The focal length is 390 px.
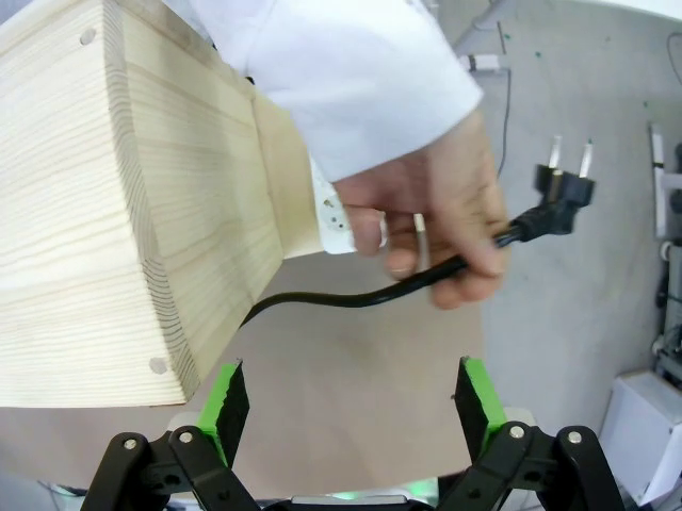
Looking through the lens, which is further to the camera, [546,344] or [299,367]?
[546,344]

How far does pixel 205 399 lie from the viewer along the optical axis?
0.529 meters

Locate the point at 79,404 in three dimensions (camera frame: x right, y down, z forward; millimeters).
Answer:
(-129, 69, 150)

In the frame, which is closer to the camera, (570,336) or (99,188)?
(99,188)

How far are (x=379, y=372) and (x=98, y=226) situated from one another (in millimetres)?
445

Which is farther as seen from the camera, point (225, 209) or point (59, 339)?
point (225, 209)

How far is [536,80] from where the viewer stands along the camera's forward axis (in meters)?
1.289

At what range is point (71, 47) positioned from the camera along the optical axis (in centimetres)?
11.4

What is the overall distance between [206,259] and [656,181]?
1.960 metres

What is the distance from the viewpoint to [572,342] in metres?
1.536

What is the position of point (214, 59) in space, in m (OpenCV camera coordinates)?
(-0.100, -0.162, 0.264)

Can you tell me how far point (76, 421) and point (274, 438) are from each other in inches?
15.22

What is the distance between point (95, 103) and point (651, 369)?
2.386 m

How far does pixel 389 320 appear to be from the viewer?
0.502 metres

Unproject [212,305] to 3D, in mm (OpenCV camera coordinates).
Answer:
(-70, 22, 200)

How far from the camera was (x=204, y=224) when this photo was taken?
208mm

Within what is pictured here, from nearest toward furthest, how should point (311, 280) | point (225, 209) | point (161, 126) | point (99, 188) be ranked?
point (99, 188), point (161, 126), point (225, 209), point (311, 280)

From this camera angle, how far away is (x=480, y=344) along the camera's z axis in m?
0.510

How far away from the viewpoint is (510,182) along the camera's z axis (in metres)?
1.391

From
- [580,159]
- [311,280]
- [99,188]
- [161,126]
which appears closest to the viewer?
[99,188]

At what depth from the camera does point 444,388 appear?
524 millimetres

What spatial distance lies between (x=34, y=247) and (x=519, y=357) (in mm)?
1742

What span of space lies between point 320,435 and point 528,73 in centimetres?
147.9
